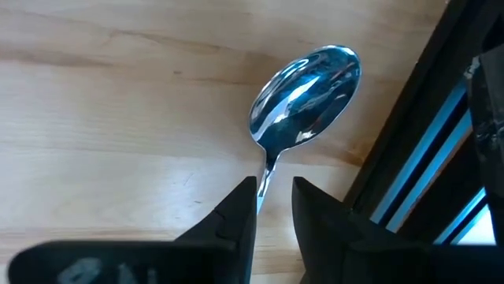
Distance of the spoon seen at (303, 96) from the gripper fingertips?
Around 0.041 metres to the spoon seen at (303, 96).
